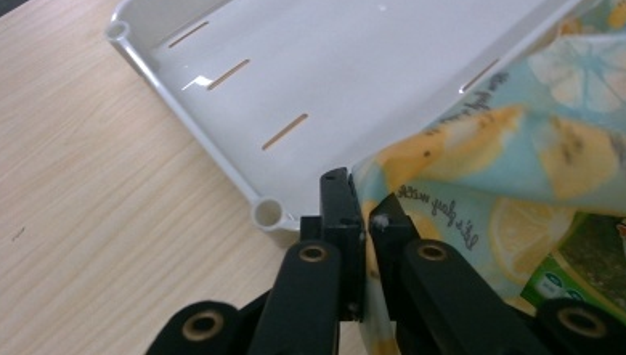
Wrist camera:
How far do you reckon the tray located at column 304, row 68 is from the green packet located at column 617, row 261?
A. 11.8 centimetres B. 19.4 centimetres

B

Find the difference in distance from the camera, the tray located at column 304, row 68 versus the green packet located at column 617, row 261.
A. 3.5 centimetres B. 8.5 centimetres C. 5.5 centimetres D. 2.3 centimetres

B

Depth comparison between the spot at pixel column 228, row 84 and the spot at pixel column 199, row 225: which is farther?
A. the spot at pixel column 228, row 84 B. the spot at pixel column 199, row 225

A

